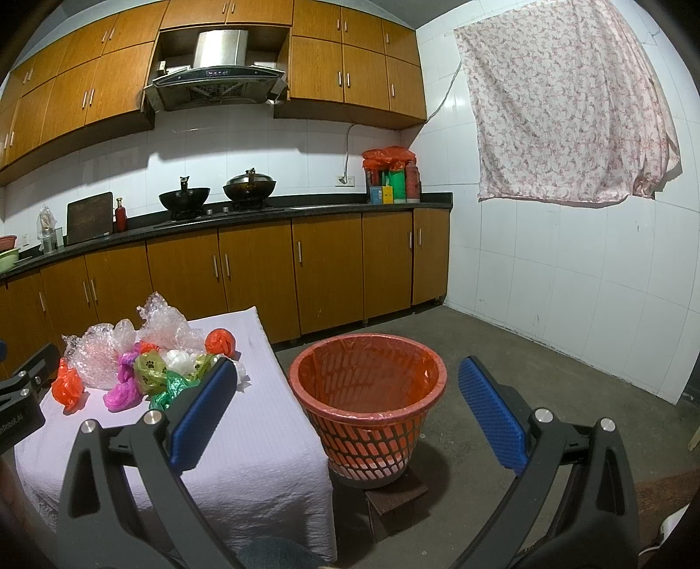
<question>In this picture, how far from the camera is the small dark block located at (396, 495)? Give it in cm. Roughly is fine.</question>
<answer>about 43 cm</answer>
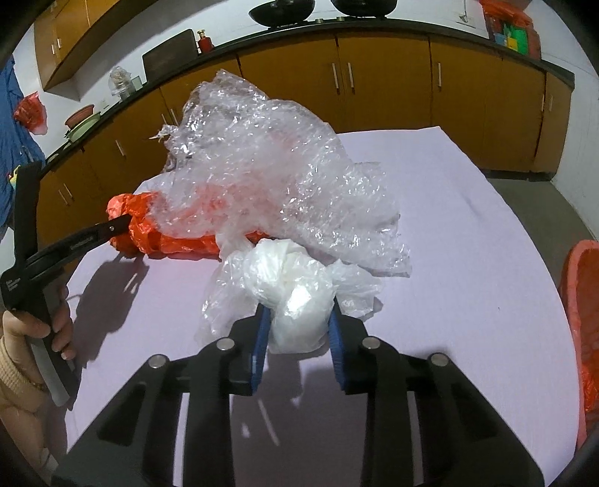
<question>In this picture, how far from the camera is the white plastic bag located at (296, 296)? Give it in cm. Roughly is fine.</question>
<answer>about 10 cm</answer>
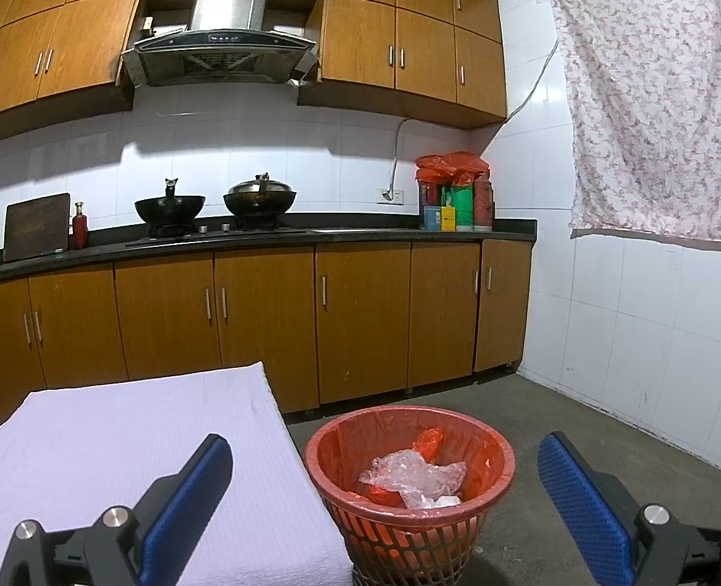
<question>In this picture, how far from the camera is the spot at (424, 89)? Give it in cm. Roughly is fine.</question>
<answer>about 168 cm</answer>
